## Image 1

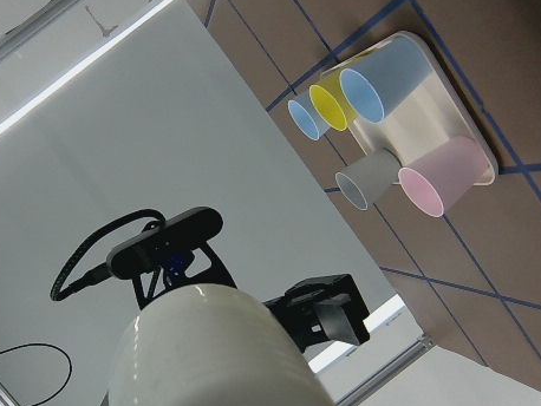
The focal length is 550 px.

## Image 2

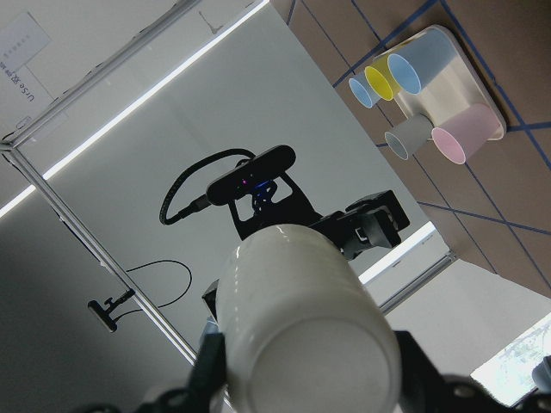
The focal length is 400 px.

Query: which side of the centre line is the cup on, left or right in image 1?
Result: Right
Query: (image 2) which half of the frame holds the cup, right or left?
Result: Right
